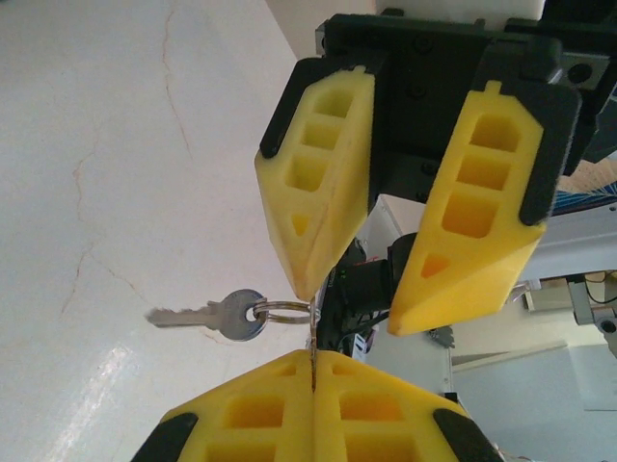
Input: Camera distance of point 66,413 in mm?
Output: 193 mm
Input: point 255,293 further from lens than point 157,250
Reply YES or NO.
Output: YES
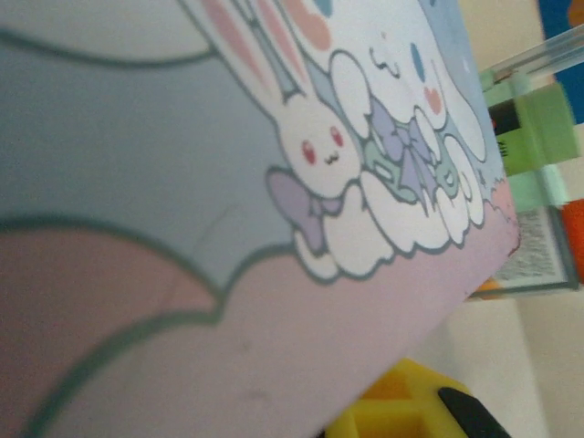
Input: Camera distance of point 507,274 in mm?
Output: 208 mm
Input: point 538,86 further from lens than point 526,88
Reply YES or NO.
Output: YES
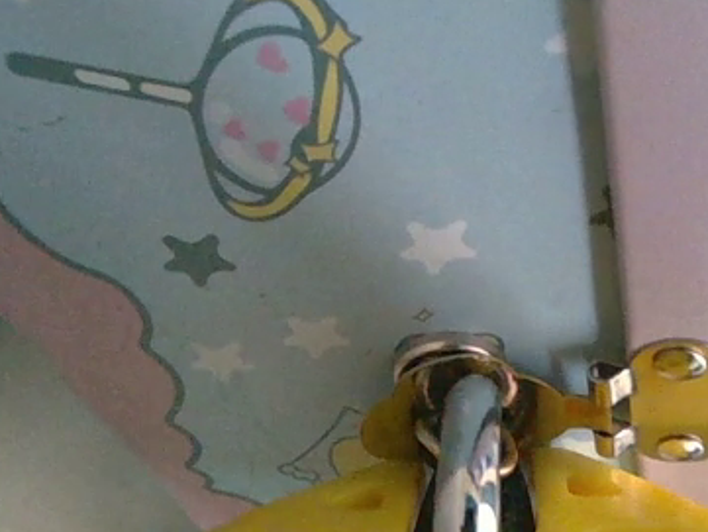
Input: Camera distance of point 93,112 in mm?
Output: 70 mm
